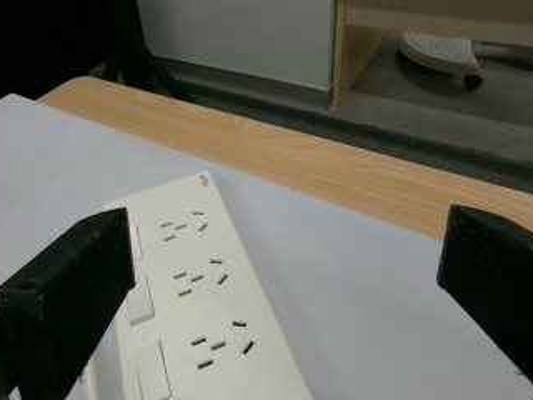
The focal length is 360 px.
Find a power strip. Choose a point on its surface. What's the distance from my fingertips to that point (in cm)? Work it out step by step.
Where the fingertips would meet: at (282, 220), depth: about 11.2 cm
Power strip: at (204, 349), depth: about 18.8 cm
Forward = object depth - fingertip depth = 18.8 - 11.2 = 7.6 cm
Right of the fingertips: about -3.5 cm
Down from the fingertips: about 7.1 cm
Distance = sqrt(forward^2 + right^2 + down^2) = sqrt(7.6^2 + (-3.5)^2 + 7.1^2) = 11.0 cm
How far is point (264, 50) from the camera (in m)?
1.460
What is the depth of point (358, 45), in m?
1.459
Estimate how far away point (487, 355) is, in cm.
19.6
